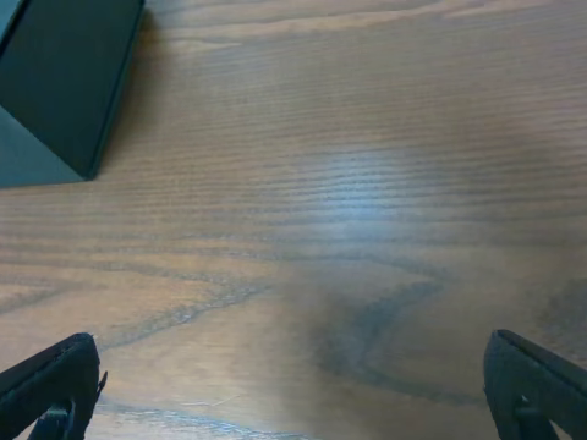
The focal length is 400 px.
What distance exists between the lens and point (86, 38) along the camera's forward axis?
0.797ft

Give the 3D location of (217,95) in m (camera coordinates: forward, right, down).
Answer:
(0.261, -0.051, -0.082)

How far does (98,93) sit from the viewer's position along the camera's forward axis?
25.2 cm

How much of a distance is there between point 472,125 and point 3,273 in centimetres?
27.8

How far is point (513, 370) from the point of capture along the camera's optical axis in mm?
83

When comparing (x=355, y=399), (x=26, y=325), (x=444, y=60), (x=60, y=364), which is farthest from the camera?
(x=444, y=60)

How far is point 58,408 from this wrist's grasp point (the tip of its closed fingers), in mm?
50

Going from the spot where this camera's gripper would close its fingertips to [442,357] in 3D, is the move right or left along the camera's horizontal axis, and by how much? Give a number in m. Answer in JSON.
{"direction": "right", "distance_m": 0.064}

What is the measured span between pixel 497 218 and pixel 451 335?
0.203 feet

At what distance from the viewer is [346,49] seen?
0.856 ft

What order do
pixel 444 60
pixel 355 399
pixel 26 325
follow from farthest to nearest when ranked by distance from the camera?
pixel 444 60 → pixel 26 325 → pixel 355 399

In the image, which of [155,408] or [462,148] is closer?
[155,408]

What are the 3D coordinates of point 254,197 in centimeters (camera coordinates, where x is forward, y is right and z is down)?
(21.9, -2.1, -1.3)

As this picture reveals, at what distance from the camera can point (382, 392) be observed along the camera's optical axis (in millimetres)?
165

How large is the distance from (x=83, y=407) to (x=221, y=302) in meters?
0.105

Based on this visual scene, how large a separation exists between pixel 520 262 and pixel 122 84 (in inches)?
10.70

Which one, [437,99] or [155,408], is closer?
[155,408]

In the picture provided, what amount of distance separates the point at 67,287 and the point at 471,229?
0.211m

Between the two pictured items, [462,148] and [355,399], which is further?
[462,148]

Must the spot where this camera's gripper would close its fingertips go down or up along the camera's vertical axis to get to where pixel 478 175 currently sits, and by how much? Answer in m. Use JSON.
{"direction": "up", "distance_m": 0.057}

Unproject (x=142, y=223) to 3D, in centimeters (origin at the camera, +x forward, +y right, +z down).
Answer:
(22.4, -8.6, 0.2)

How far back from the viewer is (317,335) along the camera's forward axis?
18.0 centimetres

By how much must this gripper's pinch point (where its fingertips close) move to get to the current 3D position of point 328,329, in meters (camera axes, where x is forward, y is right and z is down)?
(0.085, 0.018, 0.015)

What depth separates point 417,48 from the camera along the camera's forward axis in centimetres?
25.1

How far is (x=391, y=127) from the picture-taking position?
0.225m

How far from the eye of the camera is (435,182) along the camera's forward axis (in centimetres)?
20.5

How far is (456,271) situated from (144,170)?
184mm
